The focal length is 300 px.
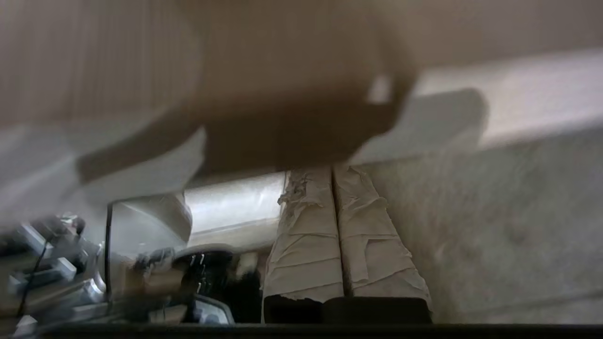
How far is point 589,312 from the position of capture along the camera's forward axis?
0.833 ft

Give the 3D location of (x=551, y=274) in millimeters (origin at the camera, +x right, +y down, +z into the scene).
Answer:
(233, 97, 281)

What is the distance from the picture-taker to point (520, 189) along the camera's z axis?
0.297m

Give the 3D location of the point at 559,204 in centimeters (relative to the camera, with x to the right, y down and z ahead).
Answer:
(22.2, 2.9, 26.0)

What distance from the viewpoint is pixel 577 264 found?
0.254m

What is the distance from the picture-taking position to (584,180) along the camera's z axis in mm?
235

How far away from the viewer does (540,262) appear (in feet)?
0.951

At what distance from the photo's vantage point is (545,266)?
0.286m

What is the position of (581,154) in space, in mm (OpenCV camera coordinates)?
(217, -13, 234)

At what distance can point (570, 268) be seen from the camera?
0.262 m

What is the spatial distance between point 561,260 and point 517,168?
0.292 feet

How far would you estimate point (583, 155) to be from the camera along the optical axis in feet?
0.760

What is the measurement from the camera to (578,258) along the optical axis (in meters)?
0.253
